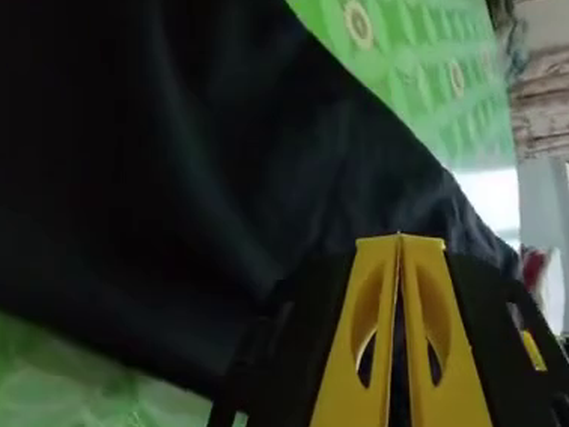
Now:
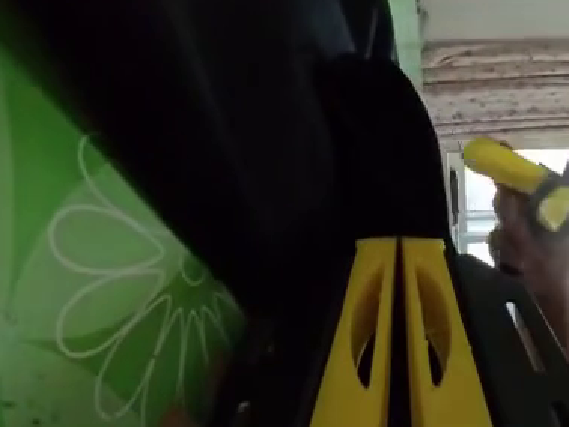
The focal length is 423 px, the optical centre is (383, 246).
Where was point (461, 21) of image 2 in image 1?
[563, 25]
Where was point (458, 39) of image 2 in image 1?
[563, 44]
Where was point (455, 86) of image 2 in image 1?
[564, 94]
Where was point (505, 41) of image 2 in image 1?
out of view
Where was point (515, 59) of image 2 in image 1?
out of view
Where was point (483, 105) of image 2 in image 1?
out of view
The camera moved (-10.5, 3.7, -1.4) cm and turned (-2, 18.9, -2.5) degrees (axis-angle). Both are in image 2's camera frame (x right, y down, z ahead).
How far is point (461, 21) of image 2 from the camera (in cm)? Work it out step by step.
Same point in image 1: (563, 25)
Lens distortion: too large to triangulate
Estimated depth: about 215.9 cm
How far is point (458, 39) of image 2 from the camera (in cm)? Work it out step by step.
Same point in image 1: (563, 44)
Lens distortion: too large to triangulate
Estimated depth: about 221.4 cm
